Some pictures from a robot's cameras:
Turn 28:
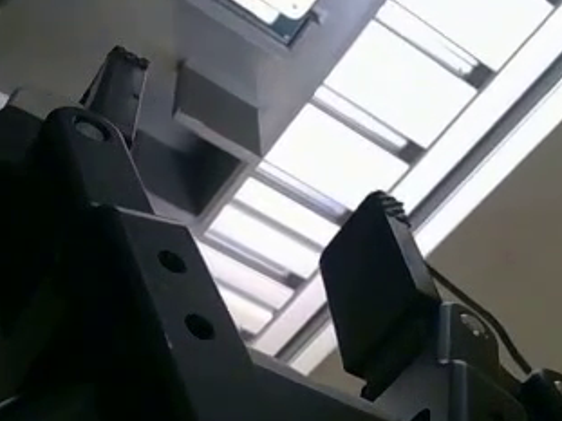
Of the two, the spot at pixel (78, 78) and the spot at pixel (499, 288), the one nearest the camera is the spot at pixel (78, 78).
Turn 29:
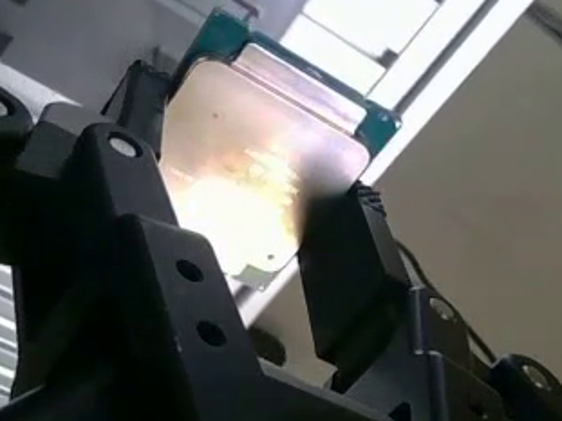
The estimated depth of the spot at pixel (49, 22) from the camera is 323 mm.
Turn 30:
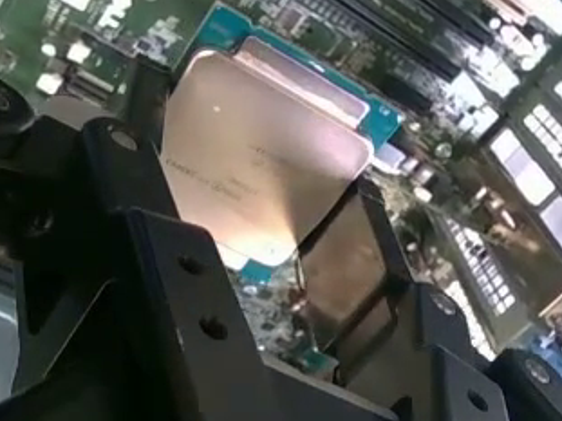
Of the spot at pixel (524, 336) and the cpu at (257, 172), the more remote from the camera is the spot at pixel (524, 336).
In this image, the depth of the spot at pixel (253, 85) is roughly 134 mm.
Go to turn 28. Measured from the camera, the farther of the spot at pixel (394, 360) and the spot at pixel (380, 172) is the spot at pixel (380, 172).
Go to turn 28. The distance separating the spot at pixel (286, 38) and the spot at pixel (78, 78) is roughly 77 mm.
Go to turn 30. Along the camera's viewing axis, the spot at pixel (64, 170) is 106 mm out.
